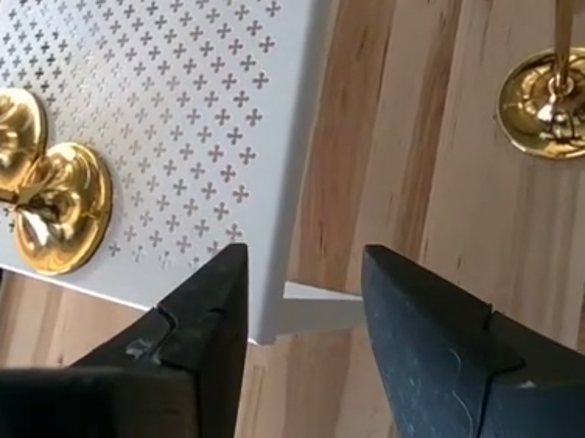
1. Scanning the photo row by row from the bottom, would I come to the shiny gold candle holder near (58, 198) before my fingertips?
no
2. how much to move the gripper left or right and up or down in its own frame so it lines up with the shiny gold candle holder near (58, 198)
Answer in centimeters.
left by 10.7, then down by 3.3
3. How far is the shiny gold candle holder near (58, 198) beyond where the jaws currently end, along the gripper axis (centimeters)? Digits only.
13.2
